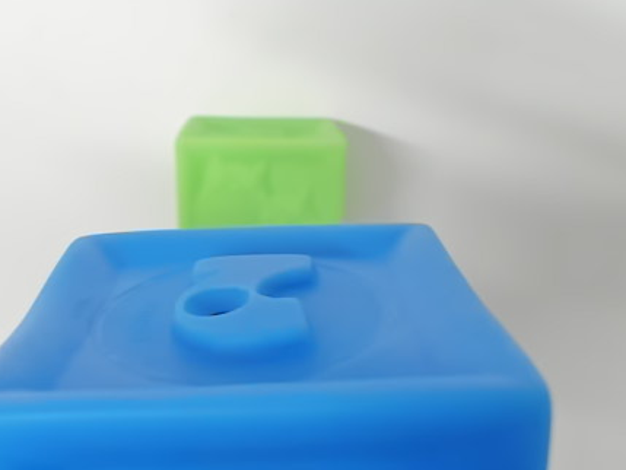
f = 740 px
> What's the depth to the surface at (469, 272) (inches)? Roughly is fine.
About 12in.
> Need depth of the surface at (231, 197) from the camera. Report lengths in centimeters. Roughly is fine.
The camera is 23cm from the surface at (231, 197).
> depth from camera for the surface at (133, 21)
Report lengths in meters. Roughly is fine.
The camera is 0.27m from the surface at (133, 21).
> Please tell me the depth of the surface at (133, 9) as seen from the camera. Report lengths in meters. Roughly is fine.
That's 0.26m.
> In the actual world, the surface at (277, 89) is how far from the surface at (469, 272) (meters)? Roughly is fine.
About 0.10m apart.
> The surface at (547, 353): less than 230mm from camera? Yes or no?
no
